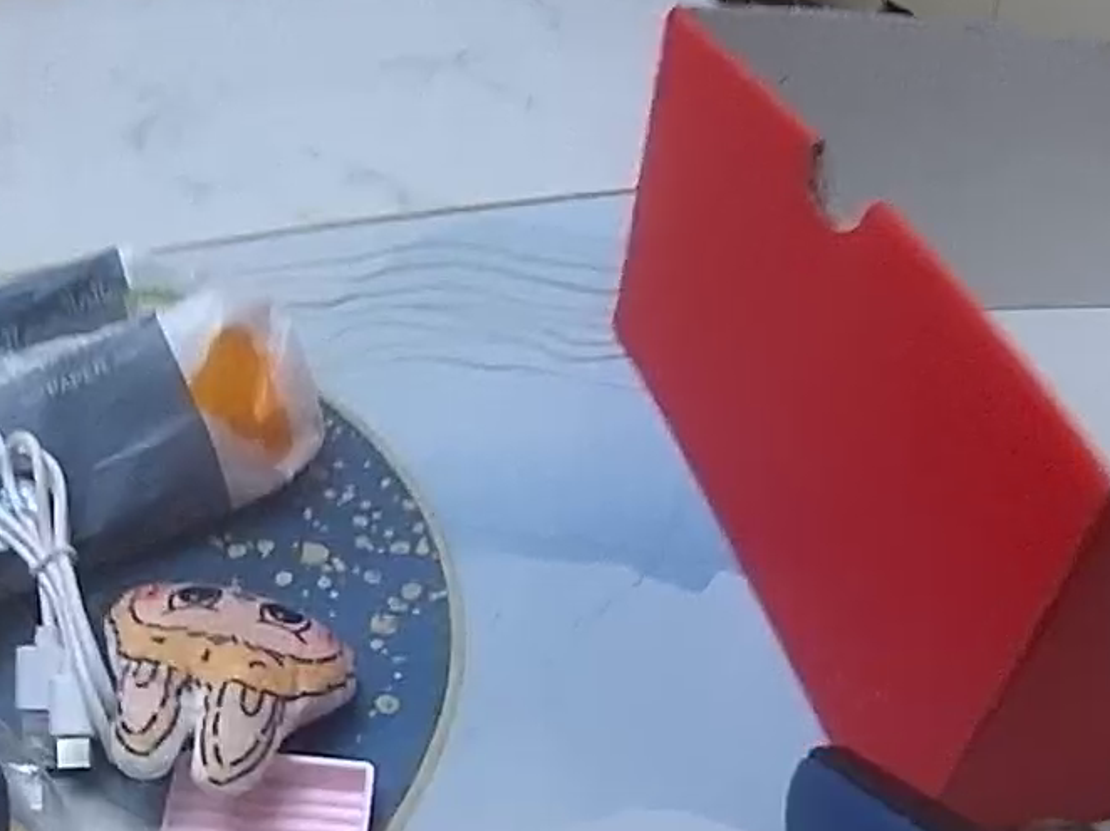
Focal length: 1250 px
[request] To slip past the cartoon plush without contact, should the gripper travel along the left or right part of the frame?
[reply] right
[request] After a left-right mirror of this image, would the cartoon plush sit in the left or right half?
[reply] right
